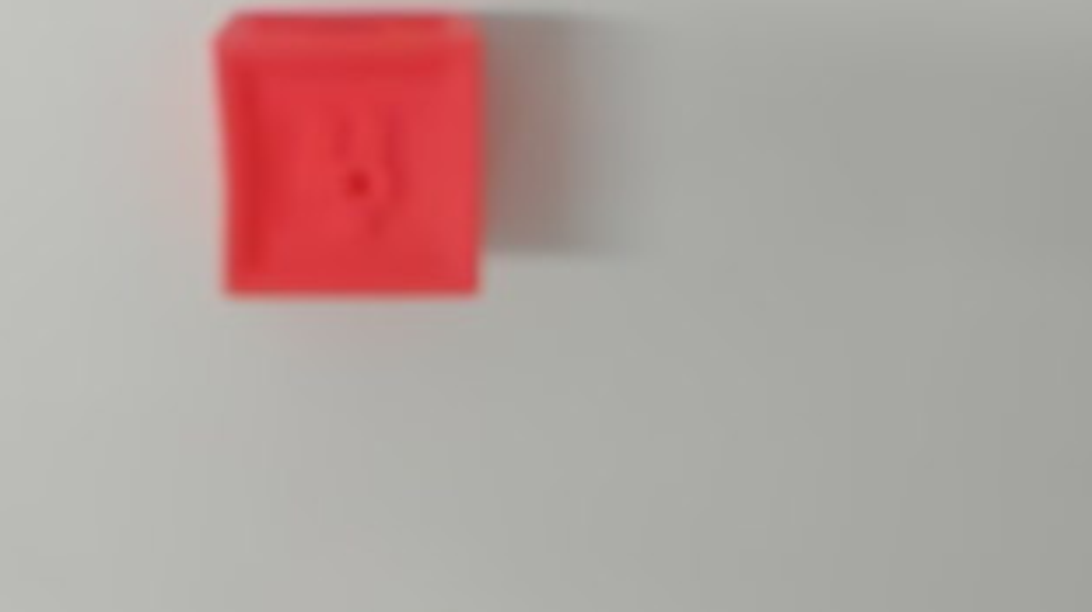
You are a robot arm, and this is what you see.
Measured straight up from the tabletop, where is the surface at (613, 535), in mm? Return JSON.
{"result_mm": 0}

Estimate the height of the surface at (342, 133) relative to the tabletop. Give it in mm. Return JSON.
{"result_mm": 46}

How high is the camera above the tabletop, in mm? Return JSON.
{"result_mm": 403}

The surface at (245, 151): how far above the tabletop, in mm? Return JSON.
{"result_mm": 50}

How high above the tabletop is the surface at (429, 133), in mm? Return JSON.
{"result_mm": 44}

